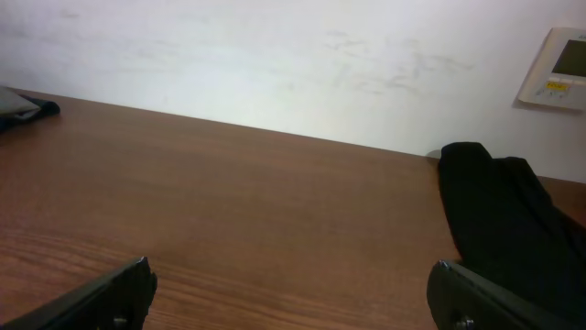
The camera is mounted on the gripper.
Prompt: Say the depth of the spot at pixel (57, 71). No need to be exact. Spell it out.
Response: Sixty-four centimetres

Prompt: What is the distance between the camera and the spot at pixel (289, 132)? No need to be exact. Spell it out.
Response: Sixty-three centimetres

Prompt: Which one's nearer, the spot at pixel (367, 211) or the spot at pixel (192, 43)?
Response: The spot at pixel (367, 211)

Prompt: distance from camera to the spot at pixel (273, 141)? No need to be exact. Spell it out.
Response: Fifty-eight centimetres

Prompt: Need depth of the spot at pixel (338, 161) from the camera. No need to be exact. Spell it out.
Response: Fifty-four centimetres

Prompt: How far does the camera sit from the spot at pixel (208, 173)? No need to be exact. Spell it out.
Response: Forty-five centimetres

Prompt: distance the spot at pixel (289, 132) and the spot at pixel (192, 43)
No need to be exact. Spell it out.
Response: Twenty-six centimetres

